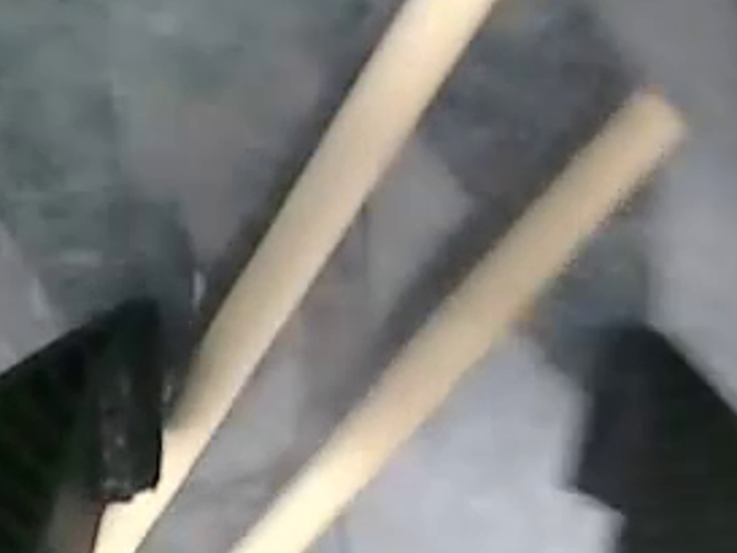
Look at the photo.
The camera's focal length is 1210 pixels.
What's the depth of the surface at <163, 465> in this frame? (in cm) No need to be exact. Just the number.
13

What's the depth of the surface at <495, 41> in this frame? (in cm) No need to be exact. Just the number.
10

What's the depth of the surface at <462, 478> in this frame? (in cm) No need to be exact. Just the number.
13

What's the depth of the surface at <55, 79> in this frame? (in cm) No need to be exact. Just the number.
9

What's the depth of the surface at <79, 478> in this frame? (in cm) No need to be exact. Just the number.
11

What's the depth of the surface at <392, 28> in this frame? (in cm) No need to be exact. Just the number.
9

